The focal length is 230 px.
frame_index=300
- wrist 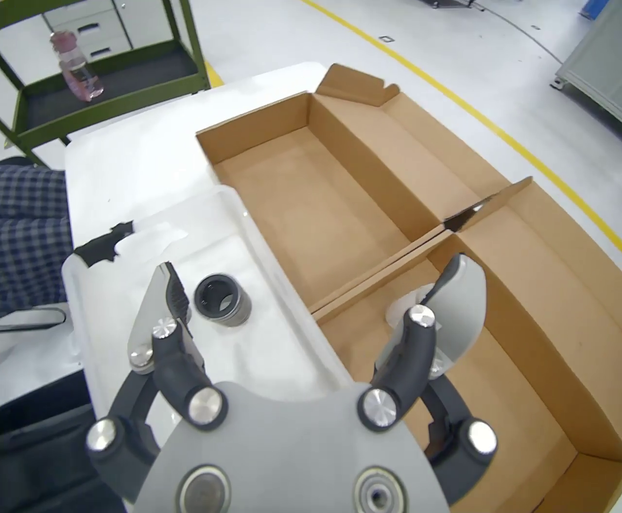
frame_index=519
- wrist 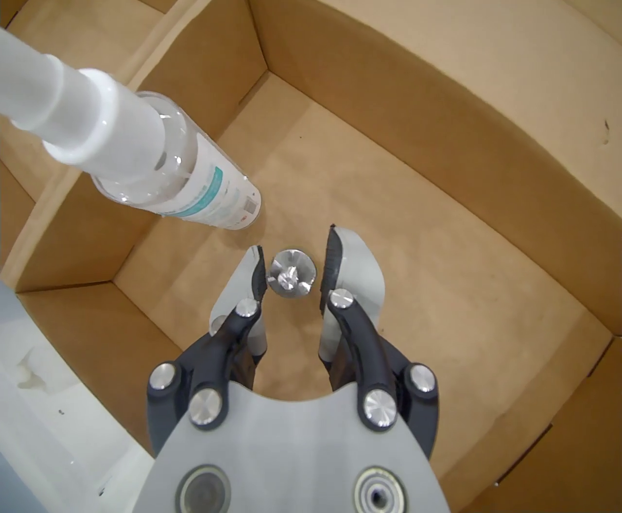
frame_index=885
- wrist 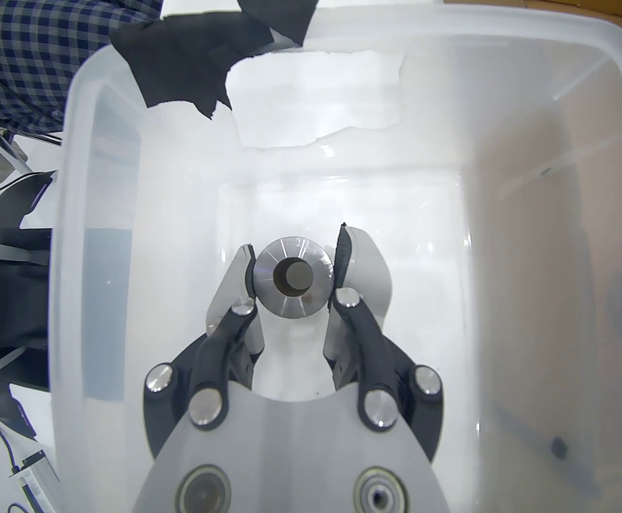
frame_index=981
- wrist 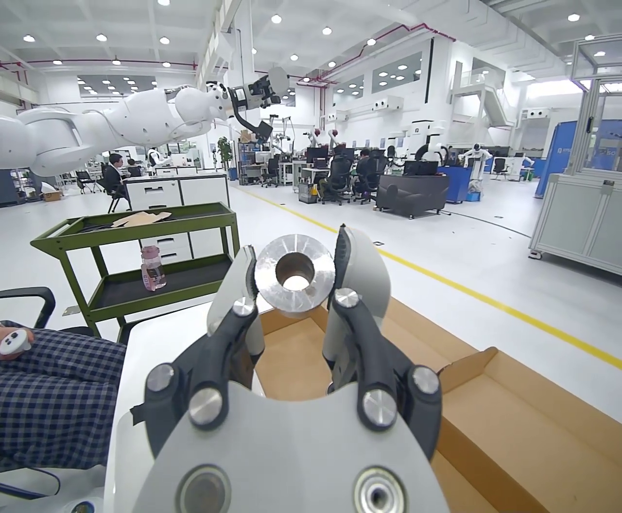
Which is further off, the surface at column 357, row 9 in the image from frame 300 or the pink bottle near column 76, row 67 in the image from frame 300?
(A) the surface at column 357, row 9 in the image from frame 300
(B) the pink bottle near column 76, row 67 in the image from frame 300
(A)
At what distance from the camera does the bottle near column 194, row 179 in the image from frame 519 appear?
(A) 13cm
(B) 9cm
(B)
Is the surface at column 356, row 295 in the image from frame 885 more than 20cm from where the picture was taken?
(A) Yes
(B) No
(B)
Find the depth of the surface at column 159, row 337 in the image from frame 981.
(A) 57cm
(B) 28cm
(A)
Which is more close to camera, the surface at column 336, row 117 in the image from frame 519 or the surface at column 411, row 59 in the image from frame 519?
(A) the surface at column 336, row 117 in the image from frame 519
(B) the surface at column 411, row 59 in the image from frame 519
(B)
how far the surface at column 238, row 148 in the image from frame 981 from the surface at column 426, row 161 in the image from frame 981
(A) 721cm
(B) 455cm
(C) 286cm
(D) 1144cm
(B)
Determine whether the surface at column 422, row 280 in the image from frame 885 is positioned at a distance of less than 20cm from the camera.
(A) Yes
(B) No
(A)
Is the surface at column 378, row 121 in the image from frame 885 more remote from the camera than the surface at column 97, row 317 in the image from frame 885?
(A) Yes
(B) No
(A)
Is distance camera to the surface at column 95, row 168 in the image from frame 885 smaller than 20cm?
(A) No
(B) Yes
(B)
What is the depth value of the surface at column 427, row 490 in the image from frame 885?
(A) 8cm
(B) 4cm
(B)
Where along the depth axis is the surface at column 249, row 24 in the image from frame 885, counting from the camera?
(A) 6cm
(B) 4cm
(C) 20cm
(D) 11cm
(A)
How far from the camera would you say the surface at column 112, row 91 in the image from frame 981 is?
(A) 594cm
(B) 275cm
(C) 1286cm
(A)
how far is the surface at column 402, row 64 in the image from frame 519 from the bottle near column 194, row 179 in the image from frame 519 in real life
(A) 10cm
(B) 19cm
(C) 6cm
(A)
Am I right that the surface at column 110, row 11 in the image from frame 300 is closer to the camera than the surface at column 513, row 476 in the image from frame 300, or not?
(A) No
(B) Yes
(A)
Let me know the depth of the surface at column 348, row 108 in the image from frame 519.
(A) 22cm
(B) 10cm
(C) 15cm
(C)
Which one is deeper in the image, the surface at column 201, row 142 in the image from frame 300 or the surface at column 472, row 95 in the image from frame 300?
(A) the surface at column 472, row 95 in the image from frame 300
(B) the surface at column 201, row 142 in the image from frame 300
(A)
